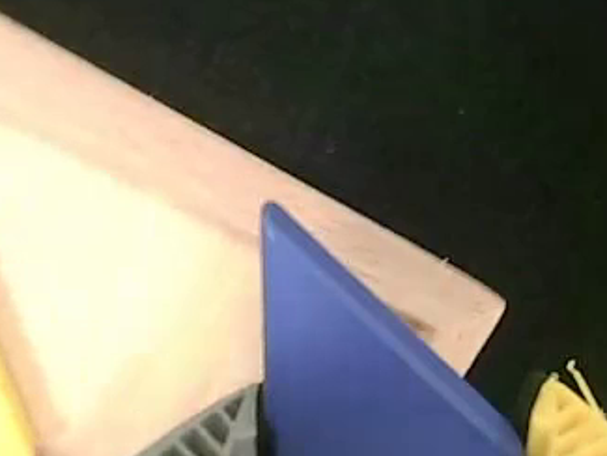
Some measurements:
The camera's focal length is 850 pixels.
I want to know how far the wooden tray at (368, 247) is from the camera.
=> Its depth is about 5.8 inches.
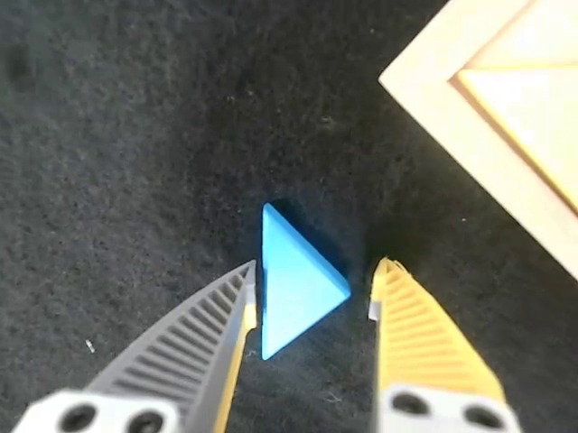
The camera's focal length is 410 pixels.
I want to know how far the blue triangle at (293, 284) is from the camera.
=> Its depth is about 4.5 inches.
